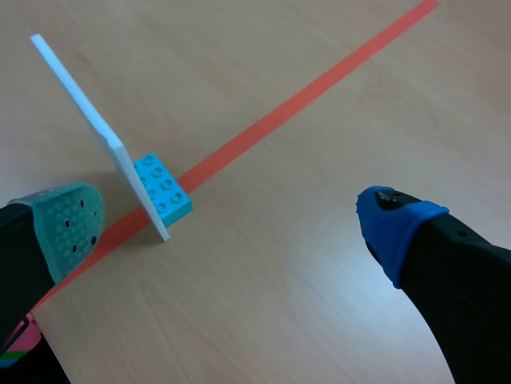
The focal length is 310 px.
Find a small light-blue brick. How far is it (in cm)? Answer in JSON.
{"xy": [164, 185], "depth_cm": 27.6}
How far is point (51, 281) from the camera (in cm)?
9.0
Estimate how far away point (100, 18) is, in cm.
40.9
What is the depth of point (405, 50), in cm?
39.4
